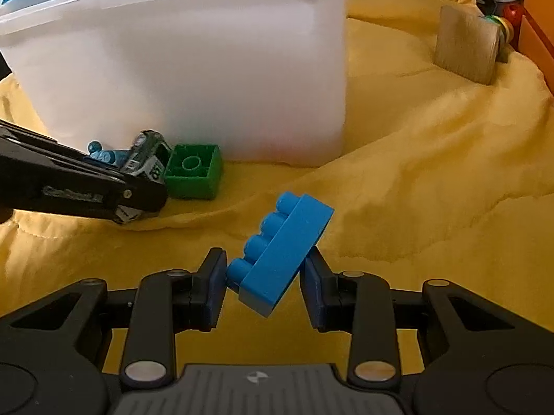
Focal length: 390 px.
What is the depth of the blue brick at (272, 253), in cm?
14.4
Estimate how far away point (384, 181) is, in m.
0.22
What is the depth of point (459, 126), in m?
0.25
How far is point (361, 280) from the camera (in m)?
0.10
